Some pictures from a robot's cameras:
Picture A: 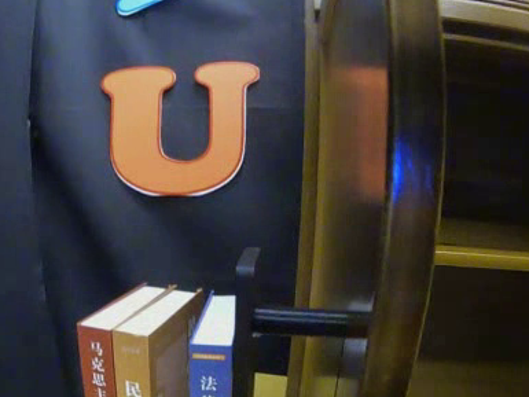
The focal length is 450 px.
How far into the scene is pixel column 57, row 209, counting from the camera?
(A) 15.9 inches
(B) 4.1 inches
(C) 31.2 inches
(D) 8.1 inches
C
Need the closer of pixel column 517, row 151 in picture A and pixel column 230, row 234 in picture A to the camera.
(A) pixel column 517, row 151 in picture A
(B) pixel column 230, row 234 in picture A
A
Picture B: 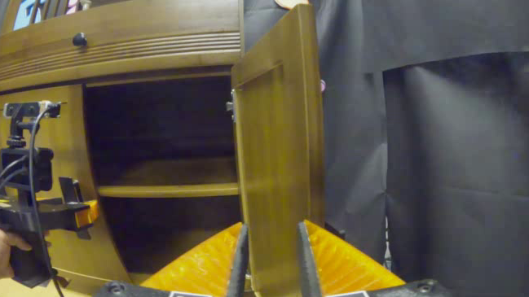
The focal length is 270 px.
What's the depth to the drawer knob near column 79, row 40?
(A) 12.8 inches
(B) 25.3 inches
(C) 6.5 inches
A
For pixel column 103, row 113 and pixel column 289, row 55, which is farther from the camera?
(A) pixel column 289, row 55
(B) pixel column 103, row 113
B
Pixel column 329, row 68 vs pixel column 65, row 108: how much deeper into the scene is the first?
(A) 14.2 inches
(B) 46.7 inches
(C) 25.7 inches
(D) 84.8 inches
C
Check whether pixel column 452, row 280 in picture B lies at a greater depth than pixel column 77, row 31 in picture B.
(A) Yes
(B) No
A
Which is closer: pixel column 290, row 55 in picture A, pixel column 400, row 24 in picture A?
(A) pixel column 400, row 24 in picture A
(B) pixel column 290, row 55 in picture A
A
